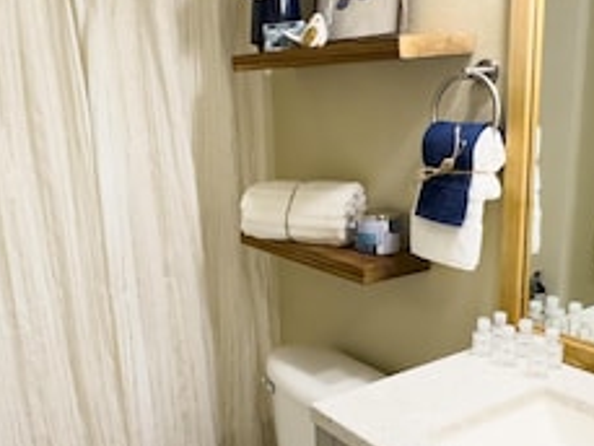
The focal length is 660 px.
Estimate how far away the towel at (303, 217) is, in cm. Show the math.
Endpoints: (240, 204), (366, 208)
Real size ≈ 29.8 cm
Apparent size = √((366 − 240)² + (208 − 204)²) = 126 px
Distance from the camera = focal length × real size / apparent size = 660 × 29.8 / 126 = 156.1 cm
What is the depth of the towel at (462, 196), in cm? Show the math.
Endpoints: (469, 122), (447, 268)
Real size ≈ 27.6 cm
Apparent size = √((469 − 447)² + (268 − 122)²) = 148 px
Distance from the camera = focal length × real size / apparent size = 660 × 27.6 / 148 = 123.1 cm
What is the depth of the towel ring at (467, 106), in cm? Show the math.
Endpoints: (432, 102), (503, 102)
Real size ≈ 13.2 cm
Apparent size = 503 − 432 = 71 px
Distance from the camera = focal length × real size / apparent size = 660 × 13.2 / 71 = 122.7 cm
